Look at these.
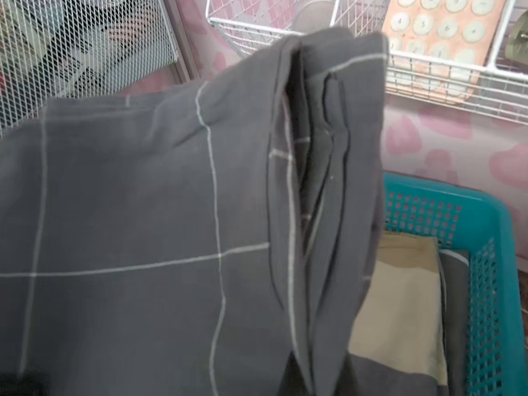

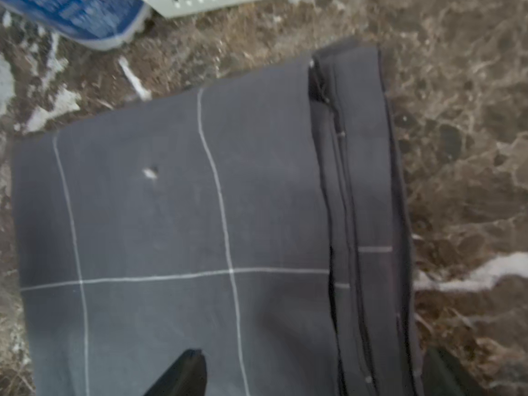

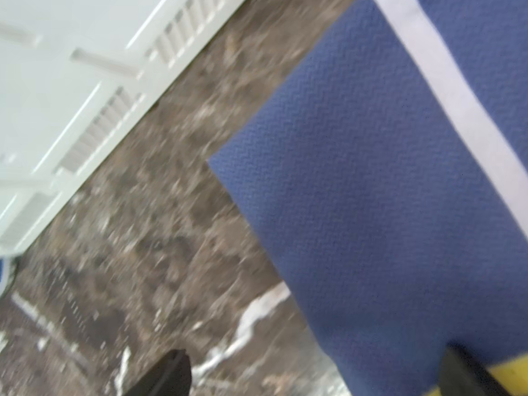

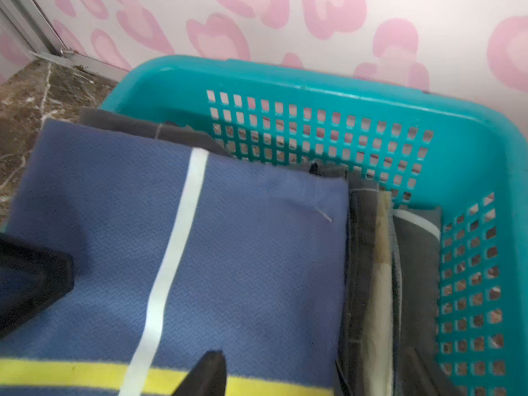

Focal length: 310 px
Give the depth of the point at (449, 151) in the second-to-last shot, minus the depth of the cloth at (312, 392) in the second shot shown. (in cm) -2.5 cm
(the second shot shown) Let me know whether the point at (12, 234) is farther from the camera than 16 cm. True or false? true
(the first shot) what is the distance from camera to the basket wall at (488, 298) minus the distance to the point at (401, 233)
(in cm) -12.0 cm
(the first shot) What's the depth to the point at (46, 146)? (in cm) 14.0 cm
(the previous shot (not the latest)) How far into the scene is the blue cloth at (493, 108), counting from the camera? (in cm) 8.1 cm
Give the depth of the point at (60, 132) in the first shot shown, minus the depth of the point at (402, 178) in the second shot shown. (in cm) 3.3 cm
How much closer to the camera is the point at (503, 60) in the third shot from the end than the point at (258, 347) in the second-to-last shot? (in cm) 3.8 cm
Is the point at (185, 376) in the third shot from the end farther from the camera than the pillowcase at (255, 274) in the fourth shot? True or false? false
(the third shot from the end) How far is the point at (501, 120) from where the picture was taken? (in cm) 9.6 cm
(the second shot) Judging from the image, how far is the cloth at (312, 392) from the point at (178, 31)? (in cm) 16.2 cm
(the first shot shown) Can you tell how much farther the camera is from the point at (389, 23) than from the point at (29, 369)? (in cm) 12.5 cm
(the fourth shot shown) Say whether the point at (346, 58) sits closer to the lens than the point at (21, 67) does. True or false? true
